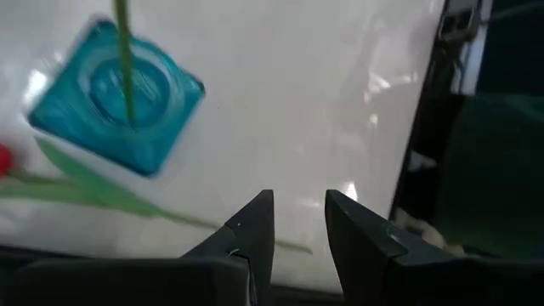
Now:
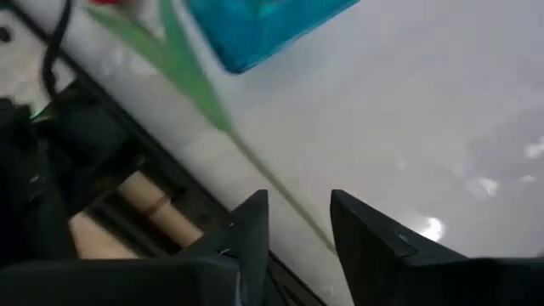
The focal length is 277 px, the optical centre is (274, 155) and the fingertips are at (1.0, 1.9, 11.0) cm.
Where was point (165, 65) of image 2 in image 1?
[77, 196]
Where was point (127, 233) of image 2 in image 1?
out of view
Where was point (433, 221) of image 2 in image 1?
[351, 185]
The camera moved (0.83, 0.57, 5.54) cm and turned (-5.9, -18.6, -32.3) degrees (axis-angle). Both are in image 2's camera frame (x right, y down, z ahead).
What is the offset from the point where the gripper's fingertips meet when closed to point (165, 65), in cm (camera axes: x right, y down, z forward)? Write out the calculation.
In image 1: (77, 196)
Lens distortion: small
Corrected for the turn = (77, 196) rotated by (5.9, 18.6, 32.3) degrees = (200, 92)
Disparity in x = 200 − 165 = 35 px
Pixels from centre = 200 − 274 = -74 px
Depth = (focal length × move right − pixels from centre × move ahead) / disparity = (277 × 0.83 − (-74) × 5.54) / 35 = (229.91 − (-409.96)) / 35 = 639.87 / 35 = 18.3 cm
Right of the camera ≈ -7.3 cm
Down from the camera ≈ -6.1 cm
From the fingertips = (right, down, depth) − fingertips = (-7.3, -6.1, 18.3) − (1.0, 1.9, 11.0) = (-8.3, -8.0, 7.3) cm
If I closed now, would that point be between the fingertips? no
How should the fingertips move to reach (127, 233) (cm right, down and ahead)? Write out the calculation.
In image 1: out of view, so can't triangulate
Depth by eye ≈ 20.5 cm
Right of the camera ≈ -11.1 cm
Down from the camera ≈ 5.8 cm
From the fingertips = (right, down, depth) − fingertips = (-11.1, 5.8, 20.5) − (1.0, 1.9, 11.0) = (-12.1, 3.9, 9.5) cm
If I closed now, would that point be between the fingertips? no
